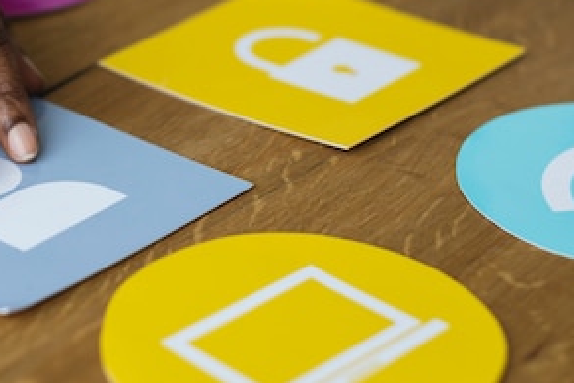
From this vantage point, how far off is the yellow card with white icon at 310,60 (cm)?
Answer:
It's roughly 97.8 cm from the lens.
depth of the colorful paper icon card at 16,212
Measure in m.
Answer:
About 0.863 m from the camera.
